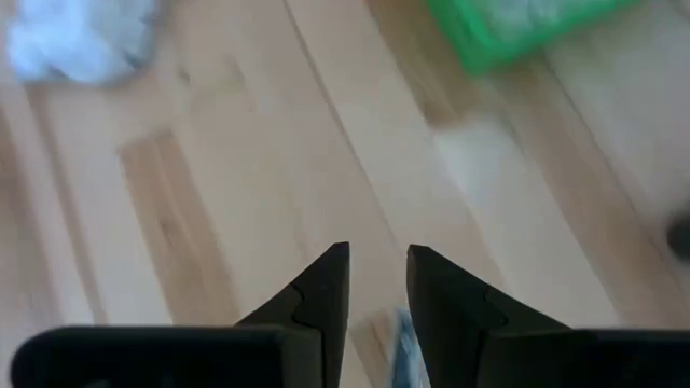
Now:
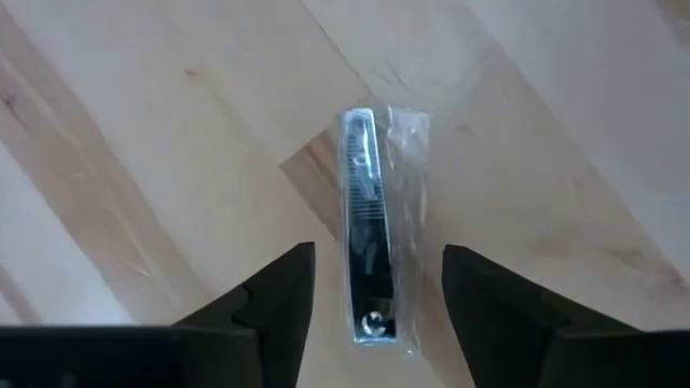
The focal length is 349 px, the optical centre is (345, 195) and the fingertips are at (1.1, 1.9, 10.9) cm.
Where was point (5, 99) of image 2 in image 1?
[163, 223]
